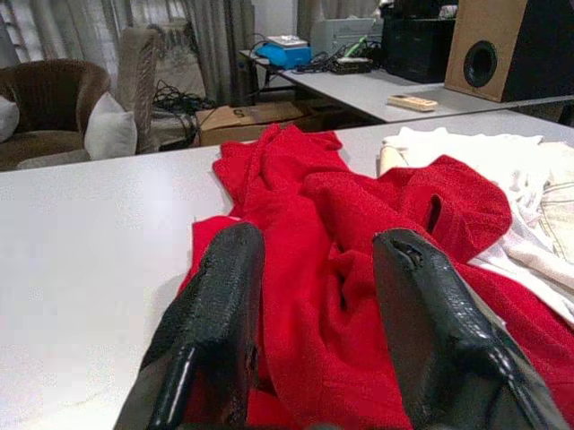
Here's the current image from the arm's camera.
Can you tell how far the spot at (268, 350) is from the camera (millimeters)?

210 millimeters

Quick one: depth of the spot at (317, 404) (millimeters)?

174 millimeters

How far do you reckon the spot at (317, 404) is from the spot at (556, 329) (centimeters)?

14.5 centimeters

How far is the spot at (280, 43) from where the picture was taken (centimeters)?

135.4 centimeters

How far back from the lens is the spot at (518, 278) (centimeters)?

24.4 centimeters

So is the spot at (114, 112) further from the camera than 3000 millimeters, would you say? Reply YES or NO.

NO

